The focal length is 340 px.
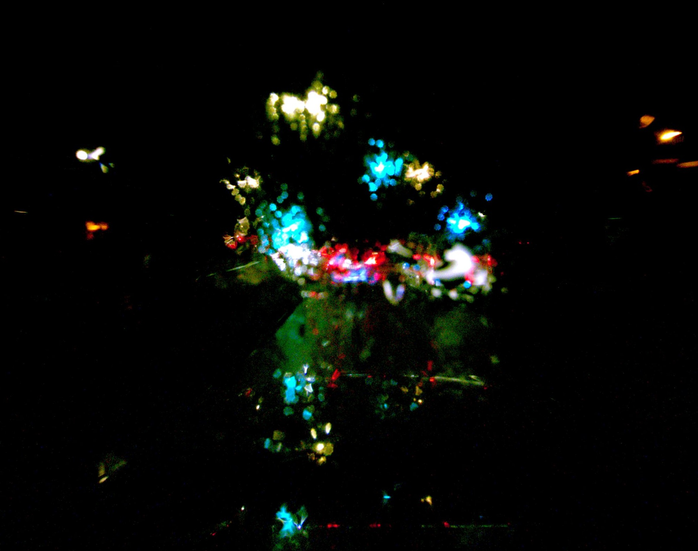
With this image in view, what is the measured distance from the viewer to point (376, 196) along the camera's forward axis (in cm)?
5680

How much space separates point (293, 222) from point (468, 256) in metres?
9.67

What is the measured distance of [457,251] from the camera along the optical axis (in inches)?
331

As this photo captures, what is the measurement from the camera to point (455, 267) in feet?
27.2

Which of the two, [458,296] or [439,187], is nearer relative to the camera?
[458,296]

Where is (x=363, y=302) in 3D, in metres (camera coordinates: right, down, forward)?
(0.45, 0.81, 10.34)

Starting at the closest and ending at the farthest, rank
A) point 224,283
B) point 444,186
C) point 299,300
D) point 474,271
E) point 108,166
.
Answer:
point 474,271 → point 299,300 → point 224,283 → point 444,186 → point 108,166

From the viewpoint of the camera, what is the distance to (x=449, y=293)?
8.31 meters

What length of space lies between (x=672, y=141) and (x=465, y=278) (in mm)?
12098

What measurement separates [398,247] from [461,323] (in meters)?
45.4

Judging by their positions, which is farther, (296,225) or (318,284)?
(296,225)

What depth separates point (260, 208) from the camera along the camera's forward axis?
3227 cm

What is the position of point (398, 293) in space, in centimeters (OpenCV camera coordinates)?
(162, 57, 1110)

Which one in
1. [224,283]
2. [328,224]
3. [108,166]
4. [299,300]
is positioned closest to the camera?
[299,300]

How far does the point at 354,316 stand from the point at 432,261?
10.3ft

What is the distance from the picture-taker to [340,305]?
10.4 metres

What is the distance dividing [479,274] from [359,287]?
356 centimetres

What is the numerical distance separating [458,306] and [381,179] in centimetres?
1001

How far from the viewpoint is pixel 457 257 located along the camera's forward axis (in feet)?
27.2

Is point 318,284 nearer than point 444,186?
Yes

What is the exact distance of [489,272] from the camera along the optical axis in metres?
8.40

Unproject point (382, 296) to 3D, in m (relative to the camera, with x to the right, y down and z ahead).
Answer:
(1.03, 0.62, 10.27)

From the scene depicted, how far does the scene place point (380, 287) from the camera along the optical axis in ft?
34.0
